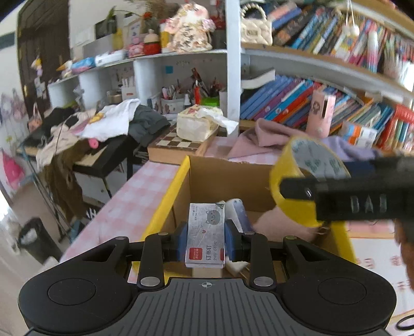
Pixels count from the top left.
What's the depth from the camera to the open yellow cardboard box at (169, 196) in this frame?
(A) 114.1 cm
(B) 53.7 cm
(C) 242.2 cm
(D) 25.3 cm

(D) 25.3 cm

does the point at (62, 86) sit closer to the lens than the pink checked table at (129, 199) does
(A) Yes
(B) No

(B) No

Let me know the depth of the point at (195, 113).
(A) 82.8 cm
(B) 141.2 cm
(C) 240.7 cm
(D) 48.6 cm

(D) 48.6 cm

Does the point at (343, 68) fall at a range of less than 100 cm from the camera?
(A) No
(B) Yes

(B) Yes

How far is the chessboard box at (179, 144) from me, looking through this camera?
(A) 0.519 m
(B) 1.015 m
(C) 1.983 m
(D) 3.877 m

(A) 0.519 m

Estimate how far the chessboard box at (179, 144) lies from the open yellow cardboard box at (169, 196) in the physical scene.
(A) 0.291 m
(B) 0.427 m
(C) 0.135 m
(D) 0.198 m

(A) 0.291 m

